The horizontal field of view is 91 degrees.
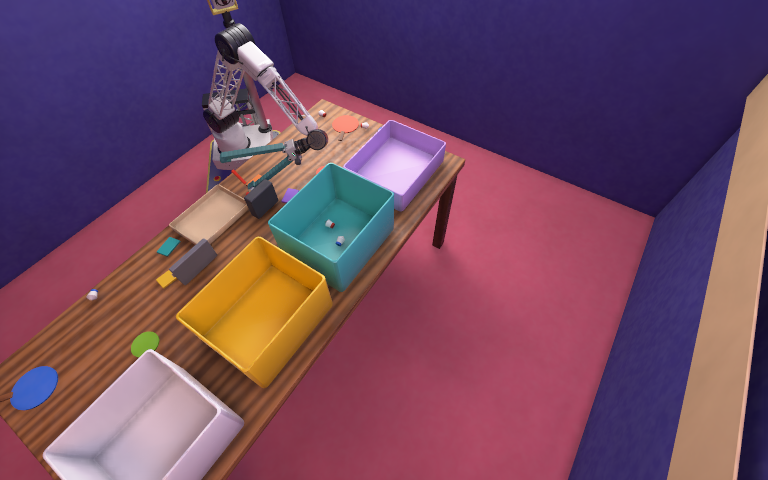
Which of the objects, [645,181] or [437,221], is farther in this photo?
[645,181]

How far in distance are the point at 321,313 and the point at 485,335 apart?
1152 millimetres

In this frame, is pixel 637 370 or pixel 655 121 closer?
pixel 637 370

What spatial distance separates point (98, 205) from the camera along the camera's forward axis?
2703 millimetres

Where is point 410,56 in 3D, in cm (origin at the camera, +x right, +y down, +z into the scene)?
(20.1, -139.1, 285.6)

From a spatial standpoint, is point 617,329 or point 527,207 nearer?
point 617,329

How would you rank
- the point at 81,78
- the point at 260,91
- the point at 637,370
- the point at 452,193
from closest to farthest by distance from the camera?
1. the point at 637,370
2. the point at 452,193
3. the point at 81,78
4. the point at 260,91

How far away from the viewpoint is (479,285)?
237.9 cm

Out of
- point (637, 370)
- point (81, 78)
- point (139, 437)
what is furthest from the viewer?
point (81, 78)

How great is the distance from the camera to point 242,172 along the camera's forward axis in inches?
76.50

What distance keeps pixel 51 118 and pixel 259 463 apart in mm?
2305

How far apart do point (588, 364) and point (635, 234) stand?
1054mm

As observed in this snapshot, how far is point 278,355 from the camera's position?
129.2 centimetres

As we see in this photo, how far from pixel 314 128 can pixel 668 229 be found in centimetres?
213.9

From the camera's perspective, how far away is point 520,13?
2.219m

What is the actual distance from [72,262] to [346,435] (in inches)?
85.21

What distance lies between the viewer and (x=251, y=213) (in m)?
1.754

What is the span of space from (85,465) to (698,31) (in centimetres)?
304.5

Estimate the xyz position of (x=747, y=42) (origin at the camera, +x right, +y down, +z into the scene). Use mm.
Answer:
(1699, -923, 1761)

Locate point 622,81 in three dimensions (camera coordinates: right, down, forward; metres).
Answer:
(1.373, -0.912, 2.169)

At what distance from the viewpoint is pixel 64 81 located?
7.245 feet

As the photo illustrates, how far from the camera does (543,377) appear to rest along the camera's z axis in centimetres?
205.7

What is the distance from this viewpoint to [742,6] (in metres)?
1.689
